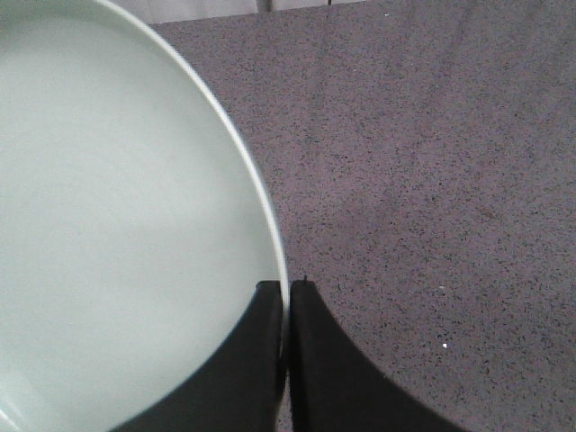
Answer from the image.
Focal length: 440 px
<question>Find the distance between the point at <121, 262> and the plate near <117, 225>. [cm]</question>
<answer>1.3</answer>
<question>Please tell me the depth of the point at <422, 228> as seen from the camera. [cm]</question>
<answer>43.5</answer>
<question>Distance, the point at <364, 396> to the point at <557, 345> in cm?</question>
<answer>37.8</answer>
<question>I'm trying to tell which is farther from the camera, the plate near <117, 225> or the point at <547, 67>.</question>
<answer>point at <547, 67></answer>
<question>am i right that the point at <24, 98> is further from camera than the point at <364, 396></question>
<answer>Yes</answer>
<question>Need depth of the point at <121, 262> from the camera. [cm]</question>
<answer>15.4</answer>
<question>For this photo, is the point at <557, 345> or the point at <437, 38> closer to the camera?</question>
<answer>point at <557, 345></answer>
